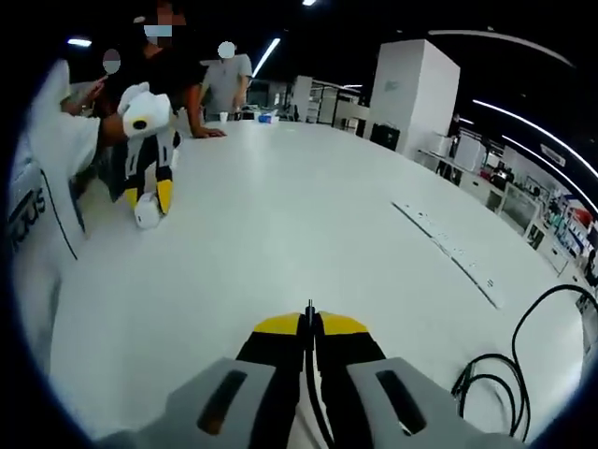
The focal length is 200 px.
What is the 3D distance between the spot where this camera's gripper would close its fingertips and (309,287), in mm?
65

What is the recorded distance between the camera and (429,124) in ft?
7.730

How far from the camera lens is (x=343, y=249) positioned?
249 millimetres

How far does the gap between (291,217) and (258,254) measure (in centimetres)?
9.3

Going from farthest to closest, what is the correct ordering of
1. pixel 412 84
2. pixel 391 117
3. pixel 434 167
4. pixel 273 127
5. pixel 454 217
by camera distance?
pixel 434 167 → pixel 391 117 → pixel 412 84 → pixel 273 127 → pixel 454 217

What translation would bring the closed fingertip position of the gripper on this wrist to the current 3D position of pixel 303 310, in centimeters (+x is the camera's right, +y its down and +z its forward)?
(-1.8, 1.8, 4.1)

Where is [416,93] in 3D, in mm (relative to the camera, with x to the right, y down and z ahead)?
(1519, -1947, 2019)

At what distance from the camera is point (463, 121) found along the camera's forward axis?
2998 millimetres

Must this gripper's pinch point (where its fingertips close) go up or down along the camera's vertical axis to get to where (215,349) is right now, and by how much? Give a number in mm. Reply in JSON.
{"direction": "down", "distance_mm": 40}

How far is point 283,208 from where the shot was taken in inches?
12.35

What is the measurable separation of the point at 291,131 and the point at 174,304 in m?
1.151

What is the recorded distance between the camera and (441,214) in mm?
400

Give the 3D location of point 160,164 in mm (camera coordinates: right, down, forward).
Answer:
(-226, -98, 221)

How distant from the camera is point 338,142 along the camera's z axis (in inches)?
36.91

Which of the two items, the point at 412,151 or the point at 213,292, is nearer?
the point at 213,292

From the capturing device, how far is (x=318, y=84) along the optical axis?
5.535 metres

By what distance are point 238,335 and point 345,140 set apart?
3.706 ft

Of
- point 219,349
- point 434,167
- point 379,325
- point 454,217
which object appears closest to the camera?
point 219,349

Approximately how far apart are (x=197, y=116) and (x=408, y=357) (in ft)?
3.622

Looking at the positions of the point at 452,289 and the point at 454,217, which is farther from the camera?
the point at 454,217

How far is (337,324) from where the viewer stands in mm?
95

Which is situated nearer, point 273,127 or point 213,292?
point 213,292

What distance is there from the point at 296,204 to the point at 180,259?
8.05 inches

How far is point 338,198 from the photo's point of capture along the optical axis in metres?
0.372

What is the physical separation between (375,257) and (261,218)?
0.168m

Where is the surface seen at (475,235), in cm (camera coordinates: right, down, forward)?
(39.1, 1.5, 34.6)

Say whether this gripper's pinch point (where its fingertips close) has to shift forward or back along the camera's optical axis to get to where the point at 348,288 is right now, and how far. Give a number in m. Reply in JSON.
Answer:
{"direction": "forward", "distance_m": 0.069}
